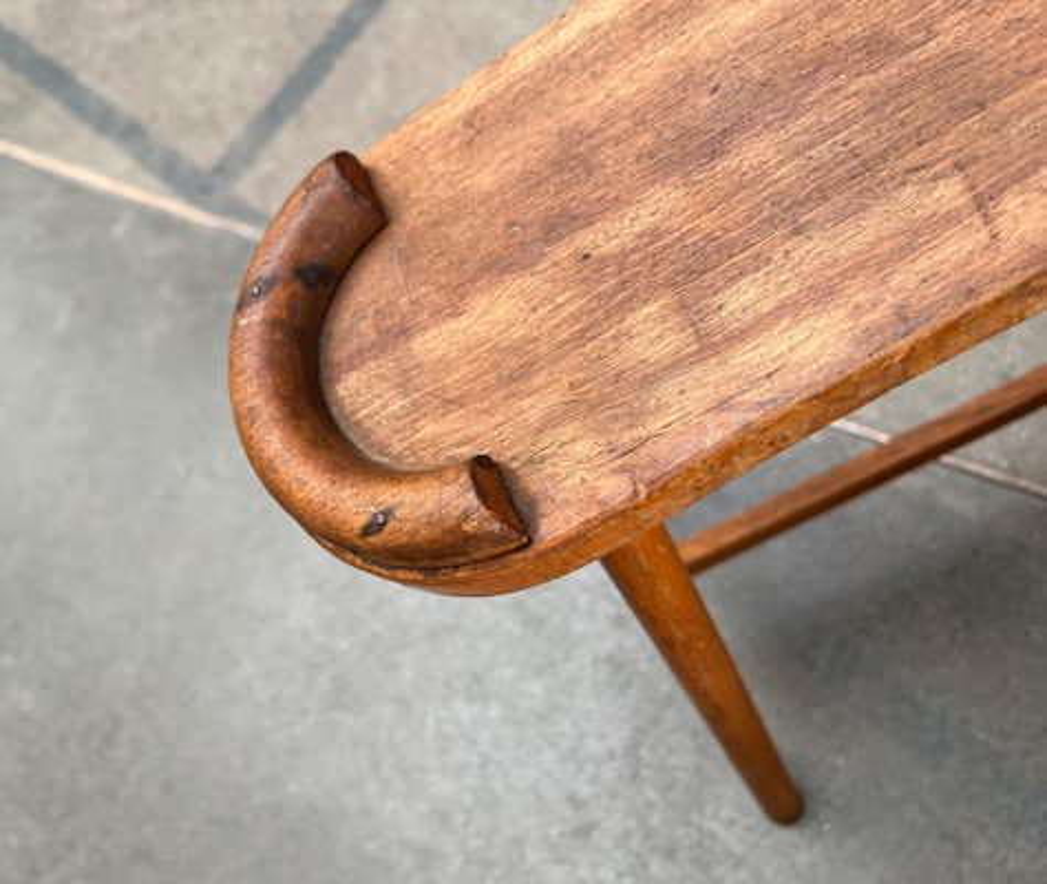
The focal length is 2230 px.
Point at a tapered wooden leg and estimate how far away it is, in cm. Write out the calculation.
Position in the image: (701, 664)
Edges: (632, 542), (794, 821)
Apparent span = sqrt((794 - 632)**2 + (821 - 542)**2) = 323 px
True span ~ 22.6 cm
Distance from the camera = focal length * true span / apparent span = 2230 * 22.6 / 323 = 156.0 cm
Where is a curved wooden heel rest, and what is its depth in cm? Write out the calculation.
Position in the image: (305, 418)
Edges: (270, 224), (411, 564)
Apparent span = sqrt((411 - 270)**2 + (564 - 224)**2) = 368 px
True span ~ 23.2 cm
Distance from the camera = focal length * true span / apparent span = 2230 * 23.2 / 368 = 140.6 cm
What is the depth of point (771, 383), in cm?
129.0
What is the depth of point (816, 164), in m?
1.345
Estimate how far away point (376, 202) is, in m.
1.479
